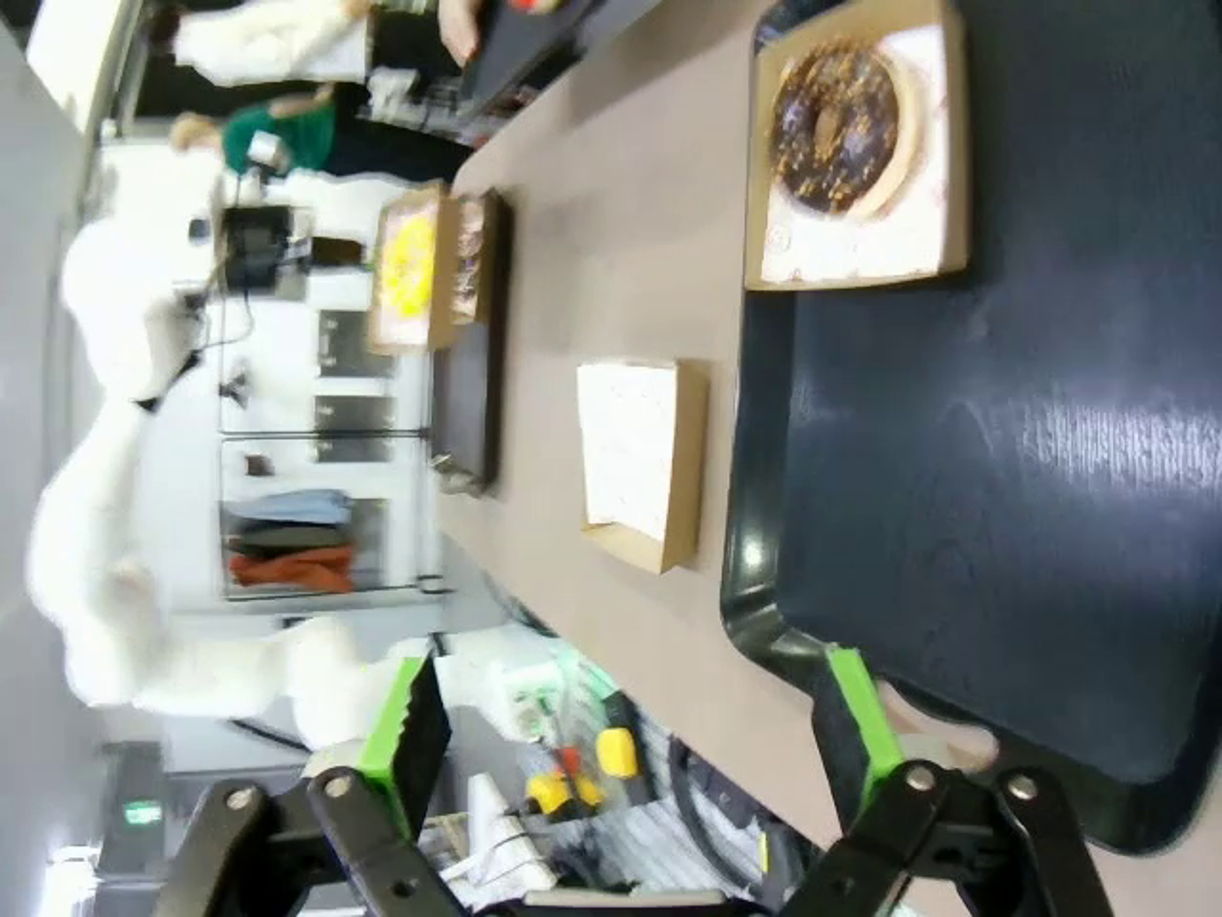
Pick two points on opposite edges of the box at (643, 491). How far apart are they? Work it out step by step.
Actual span ≈ 14.6 cm
Endpoints: (643, 362), (643, 568)
Span in the image = 568 - 362 = 206 px
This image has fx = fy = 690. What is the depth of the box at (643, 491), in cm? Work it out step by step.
Depth = focal length · actual span / span in the image = 690 · 14.6 / 206 = 48.9 cm
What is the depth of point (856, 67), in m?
0.27
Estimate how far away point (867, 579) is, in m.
0.33
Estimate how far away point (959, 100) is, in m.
0.25
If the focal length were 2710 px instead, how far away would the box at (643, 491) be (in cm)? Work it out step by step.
Depth = focal length · actual span / span in the image = 2710 · 14.6 / 206 = 192.1 cm
